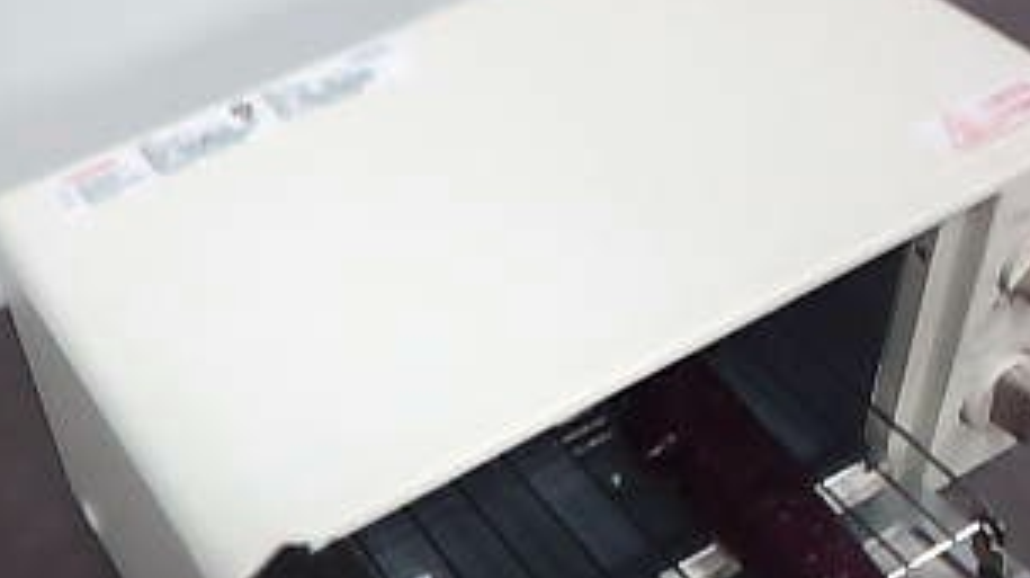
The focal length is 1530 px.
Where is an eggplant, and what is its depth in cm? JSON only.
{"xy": [680, 420], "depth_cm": 57.1}
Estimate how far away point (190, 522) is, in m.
0.454
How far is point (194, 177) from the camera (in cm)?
56.6
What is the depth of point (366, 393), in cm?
48.0
